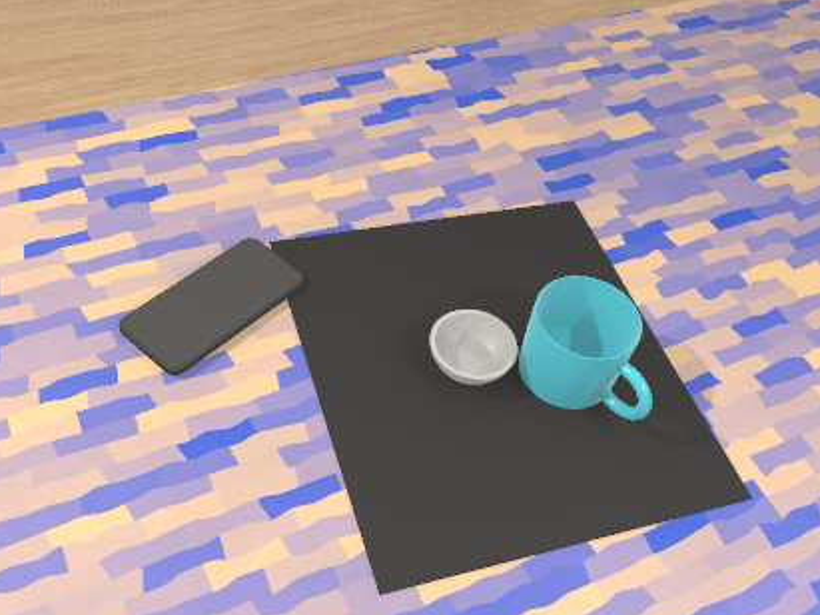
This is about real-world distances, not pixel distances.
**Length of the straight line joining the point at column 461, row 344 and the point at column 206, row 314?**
Approx. 20.7 centimeters.

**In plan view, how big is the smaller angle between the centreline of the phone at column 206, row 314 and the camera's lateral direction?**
Approx. 49°.

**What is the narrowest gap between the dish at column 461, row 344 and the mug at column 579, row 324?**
Approx. 0.5 centimeters.

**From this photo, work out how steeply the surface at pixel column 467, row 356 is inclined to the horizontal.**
Approx. 0°.

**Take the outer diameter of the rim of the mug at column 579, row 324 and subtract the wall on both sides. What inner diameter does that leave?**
Approx. 8.1 centimeters.

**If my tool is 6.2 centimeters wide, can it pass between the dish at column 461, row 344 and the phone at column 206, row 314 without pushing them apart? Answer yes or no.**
Yes.

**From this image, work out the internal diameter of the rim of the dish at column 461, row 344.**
Approx. 6.2 centimeters.

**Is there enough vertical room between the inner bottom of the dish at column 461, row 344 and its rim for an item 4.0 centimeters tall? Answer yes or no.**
No.

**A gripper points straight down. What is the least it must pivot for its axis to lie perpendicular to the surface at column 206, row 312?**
Approx. 0°.

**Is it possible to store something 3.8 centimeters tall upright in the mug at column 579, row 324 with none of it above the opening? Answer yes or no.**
Yes.

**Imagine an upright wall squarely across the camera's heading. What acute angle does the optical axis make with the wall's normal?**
Approx. 49°.

